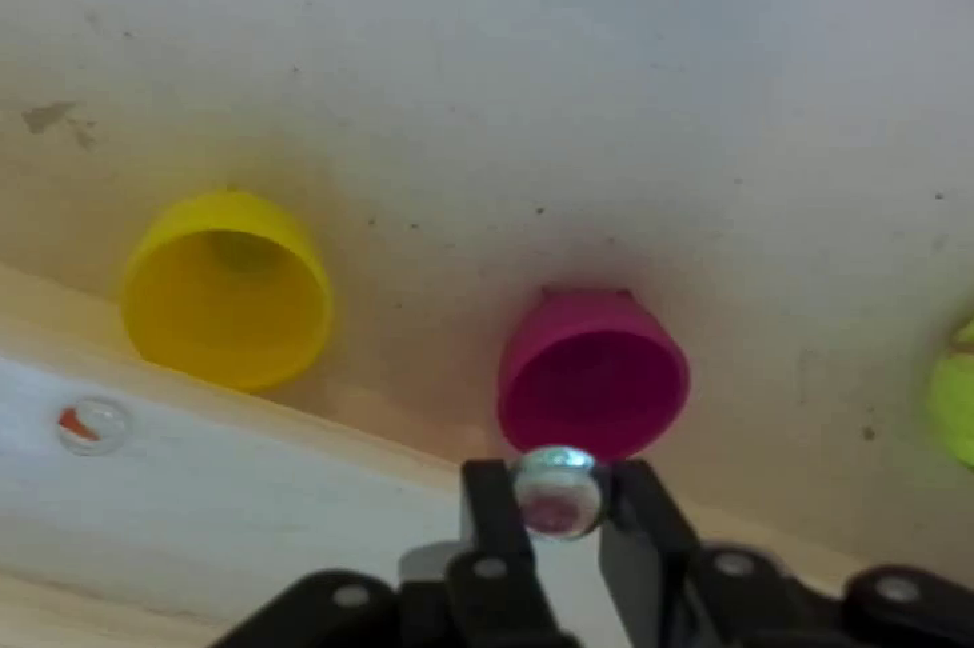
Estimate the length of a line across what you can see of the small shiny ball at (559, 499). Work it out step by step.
Physical size ≈ 1.6 cm
Edge pixels: (559, 446), (559, 539)
Size in the image = 539 - 446 = 93 px
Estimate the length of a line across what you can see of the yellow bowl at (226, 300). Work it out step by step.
Physical size ≈ 5.9 cm
Edge pixels: (130, 253), (334, 325)
Size in the image = √((334 - 130)² + (325 - 253)²) = 216 px
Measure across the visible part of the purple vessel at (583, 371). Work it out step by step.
Physical size ≈ 5.9 cm
Edge pixels: (501, 362), (689, 384)
Size in the image = √((689 - 501)² + (384 - 362)²) = 189 px
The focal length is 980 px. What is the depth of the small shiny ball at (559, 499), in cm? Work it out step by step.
Distance from the camera = focal length · physical size / size in the image = 980 · 1.6 / 93 = 16.9 cm
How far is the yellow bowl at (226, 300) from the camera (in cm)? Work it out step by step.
Distance from the camera = focal length · physical size / size in the image = 980 · 5.9 / 216 = 26.8 cm
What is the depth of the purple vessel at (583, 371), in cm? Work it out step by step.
Distance from the camera = focal length · physical size / size in the image = 980 · 5.9 / 189 = 30.6 cm
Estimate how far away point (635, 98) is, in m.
0.274
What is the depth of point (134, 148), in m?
0.276
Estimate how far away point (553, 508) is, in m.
0.170
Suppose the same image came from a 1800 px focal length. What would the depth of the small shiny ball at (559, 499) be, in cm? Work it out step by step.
Distance from the camera = focal length · physical size / size in the image = 1800 · 1.6 / 93 = 31.0 cm
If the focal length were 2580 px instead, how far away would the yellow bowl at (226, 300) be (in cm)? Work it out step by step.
Distance from the camera = focal length · physical size / size in the image = 2580 · 5.9 / 216 = 70.5 cm
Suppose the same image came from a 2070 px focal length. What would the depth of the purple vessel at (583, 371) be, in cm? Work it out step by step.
Distance from the camera = focal length · physical size / size in the image = 2070 · 5.9 / 189 = 64.6 cm
